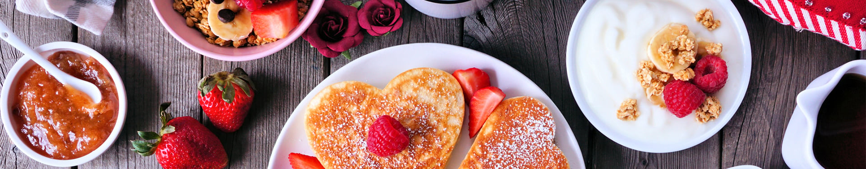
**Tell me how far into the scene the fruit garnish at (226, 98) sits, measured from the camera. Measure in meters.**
I'd say 0.387 m.

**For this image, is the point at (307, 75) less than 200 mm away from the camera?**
no

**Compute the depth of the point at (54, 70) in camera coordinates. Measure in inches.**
Around 15.7 in.

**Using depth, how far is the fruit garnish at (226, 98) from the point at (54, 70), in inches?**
The distance is about 5.0 in.

